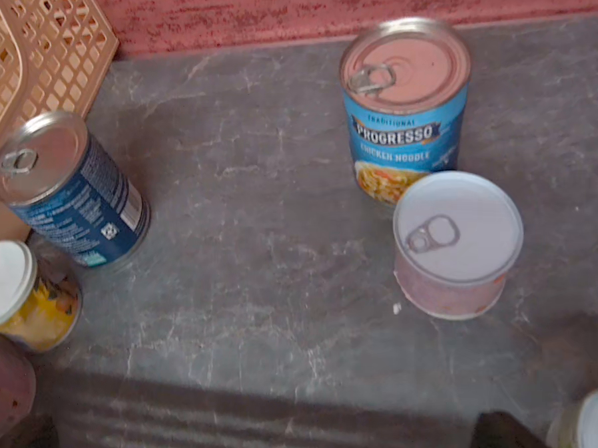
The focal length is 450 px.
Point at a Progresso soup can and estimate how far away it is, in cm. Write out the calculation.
Position in the image: (405, 65)
Edge pixels: (348, 118), (465, 101)
Size in the image = √((465 - 348)² + (118 - 101)²) = 118 px
Real size ≈ 7.4 cm
Depth = focal length · real size / size in the image = 450 · 7.4 / 118 = 28.2 cm
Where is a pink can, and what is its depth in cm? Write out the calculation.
Position in the image: (458, 223)
Edge pixels: (458, 172), (458, 319)
Size in the image = 319 - 172 = 147 px
Real size ≈ 9.3 cm
Depth = focal length · real size / size in the image = 450 · 9.3 / 147 = 28.5 cm
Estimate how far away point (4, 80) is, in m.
0.526
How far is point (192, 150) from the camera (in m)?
0.466
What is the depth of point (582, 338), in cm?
28.7
